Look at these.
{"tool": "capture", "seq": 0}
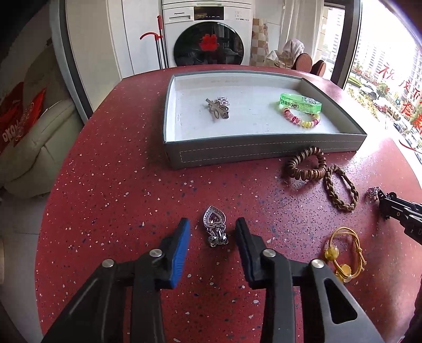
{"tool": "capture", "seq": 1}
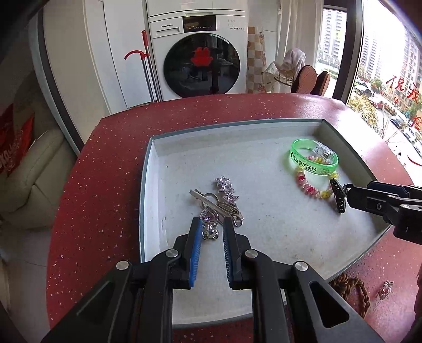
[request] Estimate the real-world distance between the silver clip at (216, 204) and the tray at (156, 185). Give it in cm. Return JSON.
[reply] {"result_cm": 8}
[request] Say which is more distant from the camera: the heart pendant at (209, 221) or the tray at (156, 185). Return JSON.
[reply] {"result": "tray"}
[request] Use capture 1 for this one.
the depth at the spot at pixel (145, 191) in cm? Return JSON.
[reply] {"result_cm": 15}
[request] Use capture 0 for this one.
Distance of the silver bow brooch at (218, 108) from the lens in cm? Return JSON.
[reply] {"result_cm": 21}
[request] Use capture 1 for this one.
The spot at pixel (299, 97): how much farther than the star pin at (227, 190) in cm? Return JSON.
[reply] {"result_cm": 19}
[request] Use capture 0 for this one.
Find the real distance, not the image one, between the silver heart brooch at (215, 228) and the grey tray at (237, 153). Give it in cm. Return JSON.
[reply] {"result_cm": 8}
